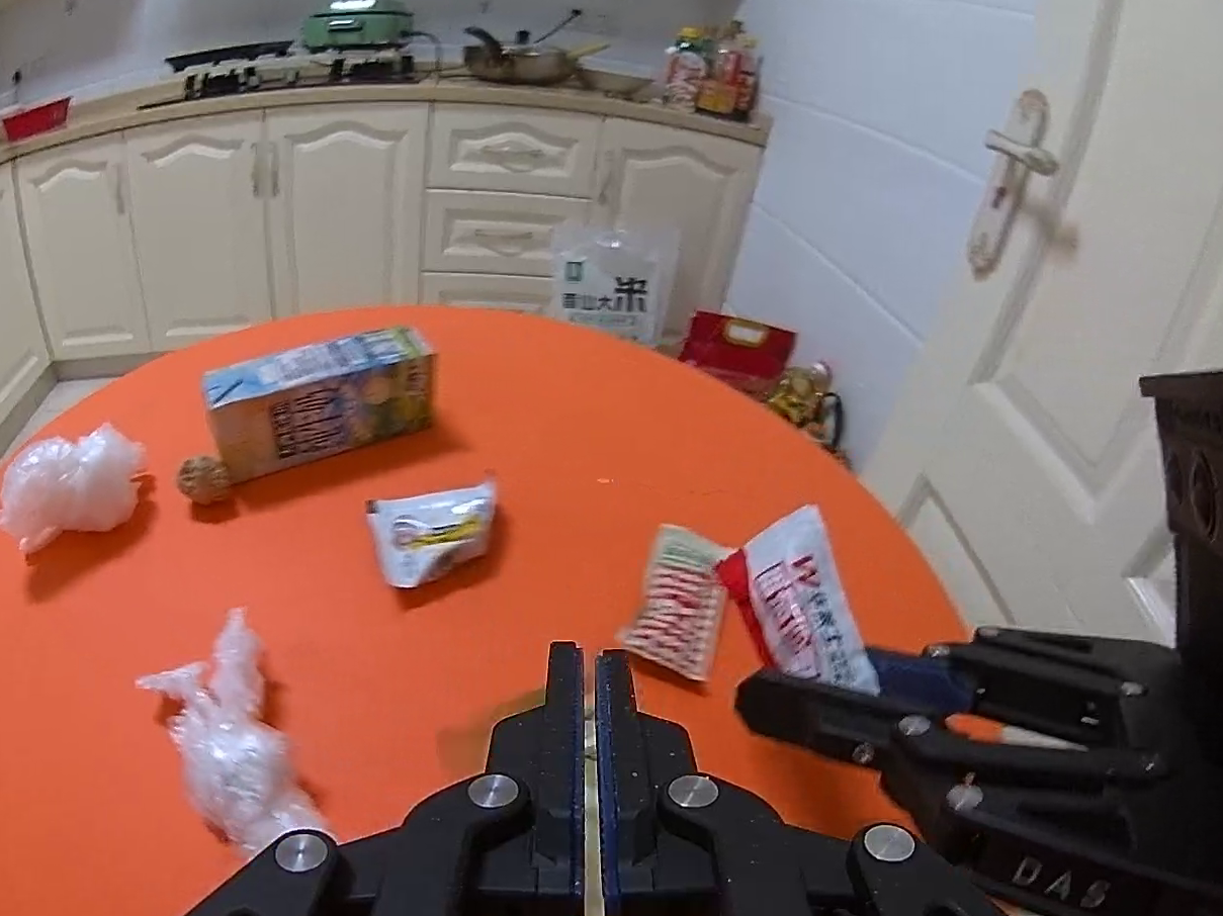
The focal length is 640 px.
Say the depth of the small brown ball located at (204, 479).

approximately 28.4 cm

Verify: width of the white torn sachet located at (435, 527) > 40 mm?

yes

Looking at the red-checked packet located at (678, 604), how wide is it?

approximately 3.9 cm

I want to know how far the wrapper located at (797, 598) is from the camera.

approximately 17.3 cm

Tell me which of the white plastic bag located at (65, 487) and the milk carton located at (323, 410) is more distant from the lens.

the milk carton

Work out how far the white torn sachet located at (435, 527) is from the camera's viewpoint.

approximately 28.8 cm

